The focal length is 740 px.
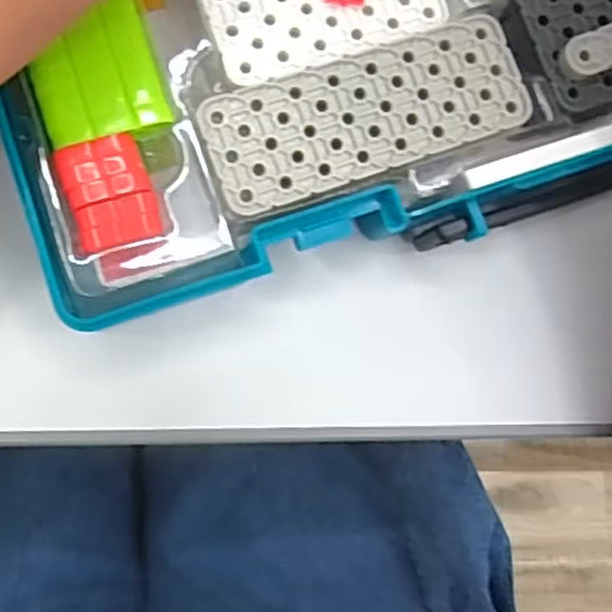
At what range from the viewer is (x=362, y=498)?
38.4 centimetres

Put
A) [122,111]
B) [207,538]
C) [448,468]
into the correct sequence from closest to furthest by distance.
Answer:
[122,111] < [207,538] < [448,468]

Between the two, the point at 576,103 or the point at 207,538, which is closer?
the point at 576,103

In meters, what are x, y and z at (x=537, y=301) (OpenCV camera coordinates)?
(0.082, -0.002, 0.278)

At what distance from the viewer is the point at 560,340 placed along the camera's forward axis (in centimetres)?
27.8

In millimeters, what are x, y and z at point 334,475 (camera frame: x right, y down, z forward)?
(14, 87, 385)

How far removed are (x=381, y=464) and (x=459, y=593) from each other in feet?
0.24

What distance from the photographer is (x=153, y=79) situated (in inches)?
8.68

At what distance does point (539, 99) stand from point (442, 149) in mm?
37

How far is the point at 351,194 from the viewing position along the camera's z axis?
8.99 inches

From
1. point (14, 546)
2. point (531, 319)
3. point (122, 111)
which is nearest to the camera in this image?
point (122, 111)

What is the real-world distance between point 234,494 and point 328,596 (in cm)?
6.8

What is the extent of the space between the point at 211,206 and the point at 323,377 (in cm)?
8.3

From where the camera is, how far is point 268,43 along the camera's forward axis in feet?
0.77

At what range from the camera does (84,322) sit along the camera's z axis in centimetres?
21.1

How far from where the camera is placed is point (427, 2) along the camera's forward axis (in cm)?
24.5

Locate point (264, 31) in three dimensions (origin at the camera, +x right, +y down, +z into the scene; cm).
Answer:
(-1.3, -8.7, 23.3)

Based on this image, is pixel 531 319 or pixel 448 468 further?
pixel 448 468

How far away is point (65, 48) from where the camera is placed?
0.21 meters

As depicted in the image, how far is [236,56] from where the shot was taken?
23.0cm

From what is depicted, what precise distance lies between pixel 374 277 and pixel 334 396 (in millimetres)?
45

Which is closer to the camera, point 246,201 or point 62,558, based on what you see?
point 246,201

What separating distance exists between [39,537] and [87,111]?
0.24 metres
